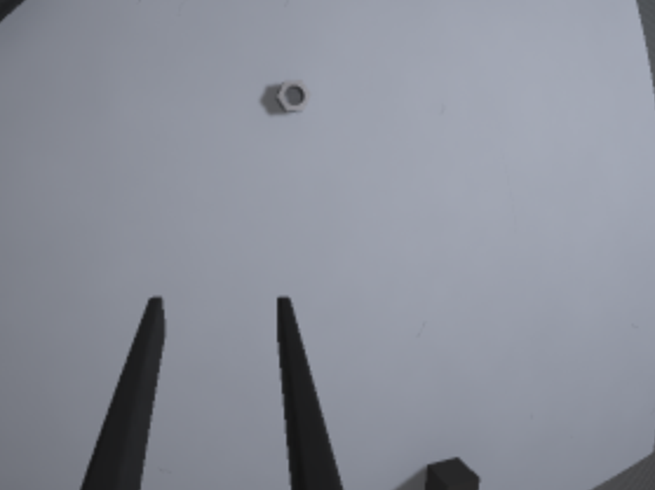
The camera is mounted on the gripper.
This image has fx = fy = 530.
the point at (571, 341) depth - 35.6 cm
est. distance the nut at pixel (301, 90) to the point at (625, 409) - 36.7 cm
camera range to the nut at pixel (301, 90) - 27.2 cm
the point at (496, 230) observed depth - 32.4 cm
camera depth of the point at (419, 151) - 30.2 cm
